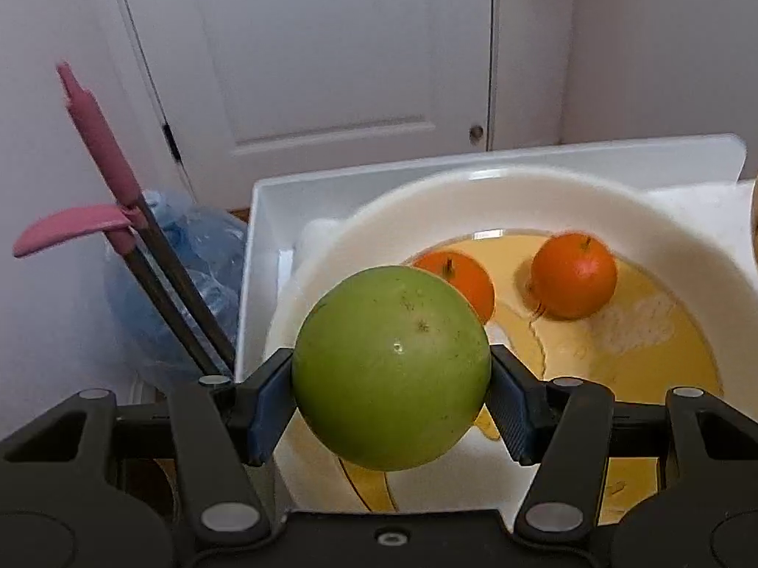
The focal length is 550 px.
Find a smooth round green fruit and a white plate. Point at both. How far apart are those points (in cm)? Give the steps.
Smooth round green fruit: pixel (390, 354), depth ≈ 11.9 cm
White plate: pixel (422, 214), depth ≈ 25.4 cm
Gap across the image ≈ 3.8 cm
Depth gap = 25.4 − 11.9 = 13.5 cm
Distance = √(gap across the image² + depth gap²) = √(3.8² + 13.5²) = 14.0 cm
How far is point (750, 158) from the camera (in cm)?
63.3
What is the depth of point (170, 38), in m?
1.056
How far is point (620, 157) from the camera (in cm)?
26.9
